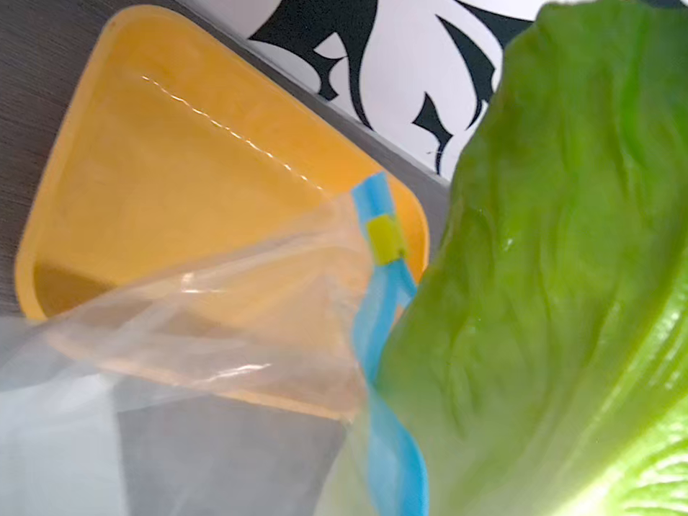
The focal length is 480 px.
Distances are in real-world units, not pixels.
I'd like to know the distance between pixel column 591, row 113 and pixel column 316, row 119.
Measured point to point, pixel column 591, row 113 and pixel column 316, row 119 are 15.8 inches apart.
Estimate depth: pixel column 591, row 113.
Pixel column 591, row 113 sits 3.1 inches from the camera.
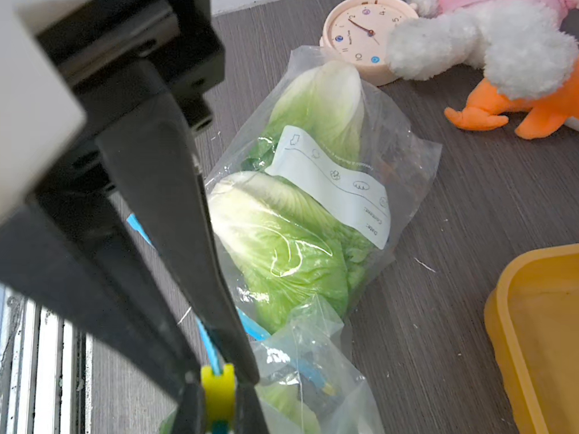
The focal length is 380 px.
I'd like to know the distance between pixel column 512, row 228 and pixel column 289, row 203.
Measured point to point, pixel column 512, row 228 and pixel column 289, row 203 are 9.9 inches apart.
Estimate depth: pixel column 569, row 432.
Pixel column 569, row 432 sits 15.0 inches from the camera.
